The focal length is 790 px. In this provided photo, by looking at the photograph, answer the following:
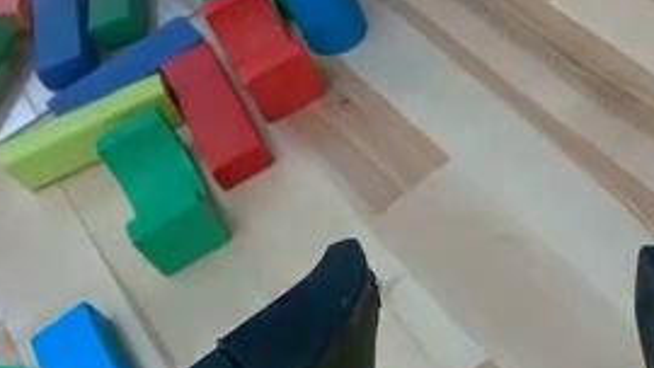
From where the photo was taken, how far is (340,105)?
34.9 cm

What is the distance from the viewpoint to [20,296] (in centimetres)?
33.9

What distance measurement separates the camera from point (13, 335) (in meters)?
0.33

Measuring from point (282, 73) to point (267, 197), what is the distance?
53mm

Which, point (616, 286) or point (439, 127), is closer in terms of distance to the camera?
point (616, 286)

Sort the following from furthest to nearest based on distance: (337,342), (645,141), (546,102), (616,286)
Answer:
(546,102) > (645,141) > (616,286) > (337,342)

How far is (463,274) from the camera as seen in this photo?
0.932ft

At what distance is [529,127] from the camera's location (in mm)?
312

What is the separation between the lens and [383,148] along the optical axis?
0.33 metres

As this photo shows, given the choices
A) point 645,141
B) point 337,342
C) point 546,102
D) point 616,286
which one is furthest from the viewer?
point 546,102

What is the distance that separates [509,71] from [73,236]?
198 millimetres

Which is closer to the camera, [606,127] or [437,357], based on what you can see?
[437,357]

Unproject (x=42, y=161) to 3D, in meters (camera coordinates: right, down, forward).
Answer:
(-0.122, -0.010, 0.359)

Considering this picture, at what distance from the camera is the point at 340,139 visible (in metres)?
0.34

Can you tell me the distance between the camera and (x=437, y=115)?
329 millimetres

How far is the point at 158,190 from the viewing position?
31.7 centimetres

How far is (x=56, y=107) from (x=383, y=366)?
203mm

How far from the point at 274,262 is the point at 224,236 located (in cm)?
2.4

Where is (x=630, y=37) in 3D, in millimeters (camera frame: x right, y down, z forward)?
(131, -63, 322)

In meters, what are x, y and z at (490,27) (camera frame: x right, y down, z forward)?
(0.075, -0.071, 0.348)

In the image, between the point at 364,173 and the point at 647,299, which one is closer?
the point at 647,299

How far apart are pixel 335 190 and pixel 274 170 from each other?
0.099 ft

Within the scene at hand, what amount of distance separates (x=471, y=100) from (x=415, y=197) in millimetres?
52
